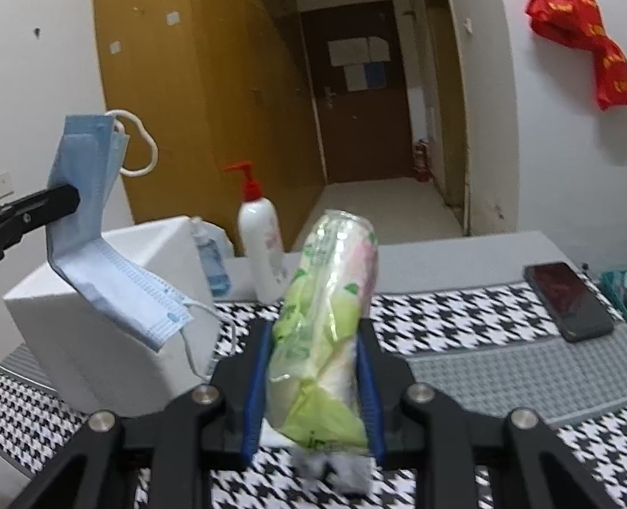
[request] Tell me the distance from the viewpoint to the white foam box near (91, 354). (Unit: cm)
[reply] 27 centimeters.
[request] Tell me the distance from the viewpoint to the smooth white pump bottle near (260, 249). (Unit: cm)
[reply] 46 centimeters.
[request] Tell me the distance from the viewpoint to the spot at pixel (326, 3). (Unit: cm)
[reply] 312 centimeters.
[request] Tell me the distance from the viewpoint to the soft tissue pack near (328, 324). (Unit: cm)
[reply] 11 centimeters.
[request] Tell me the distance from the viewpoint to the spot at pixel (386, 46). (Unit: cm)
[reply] 324 centimeters.
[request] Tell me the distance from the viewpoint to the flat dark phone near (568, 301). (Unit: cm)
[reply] 35 centimeters.
